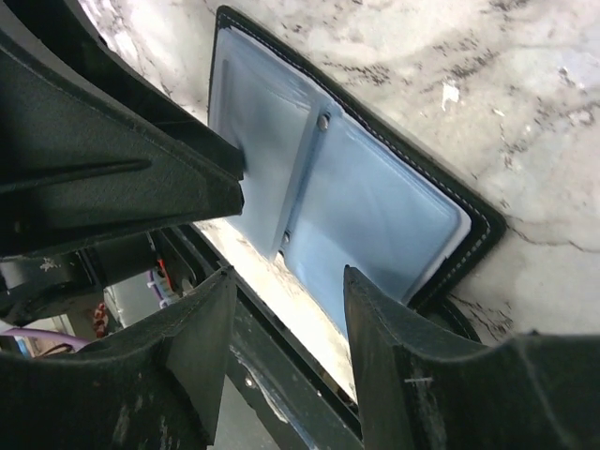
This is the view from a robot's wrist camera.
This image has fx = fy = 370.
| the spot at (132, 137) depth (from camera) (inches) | 4.7 |
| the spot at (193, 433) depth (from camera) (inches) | 3.6 |
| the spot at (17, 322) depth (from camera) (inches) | 12.2 |
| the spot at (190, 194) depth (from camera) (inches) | 5.2 |
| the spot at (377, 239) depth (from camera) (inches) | 5.6 |
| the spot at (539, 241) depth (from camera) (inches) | 4.2 |
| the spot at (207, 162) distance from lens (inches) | 5.2 |
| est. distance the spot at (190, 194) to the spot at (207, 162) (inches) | 0.5 |
